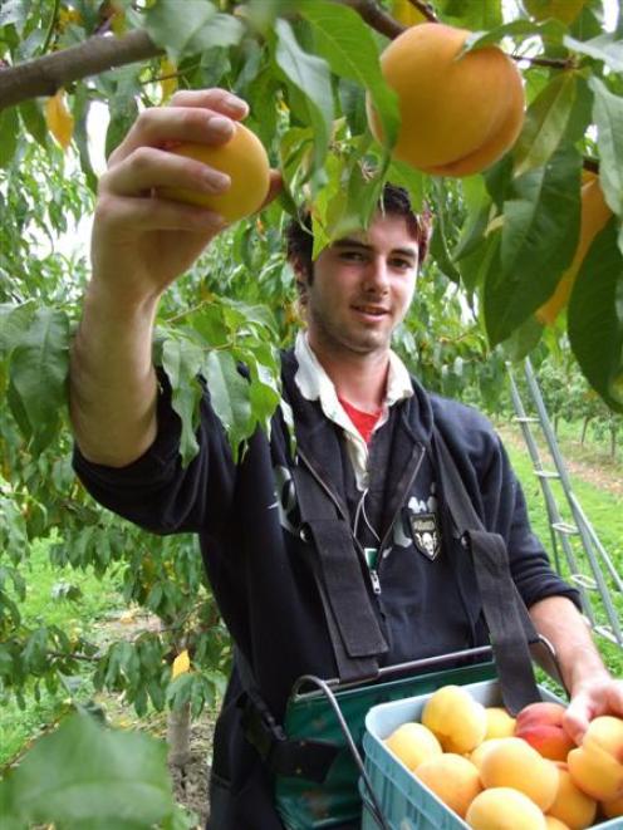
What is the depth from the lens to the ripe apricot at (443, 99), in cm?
51.0
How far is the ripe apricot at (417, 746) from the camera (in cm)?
114.5
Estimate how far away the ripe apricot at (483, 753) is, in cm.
114.6
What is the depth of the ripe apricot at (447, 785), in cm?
107.5
